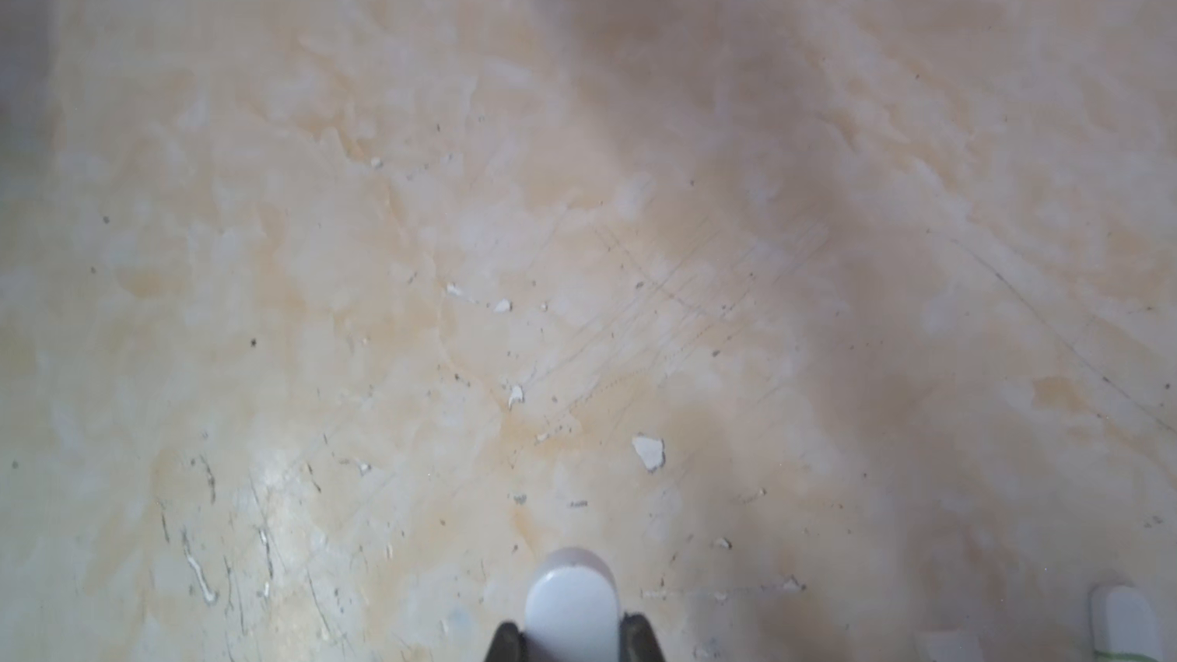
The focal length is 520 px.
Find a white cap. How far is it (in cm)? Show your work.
Position in the image: (572, 589)
Endpoints: (523, 618), (621, 618)
Span in pixels = 621 − 523 = 98 px
Actual span ≈ 1.7 cm
Depth = focal length × actual span ÷ span in pixels = 520 × 1.7 ÷ 98 = 9.0 cm
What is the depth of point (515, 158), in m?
0.240
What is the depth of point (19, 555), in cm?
18.5
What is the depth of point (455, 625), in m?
0.181
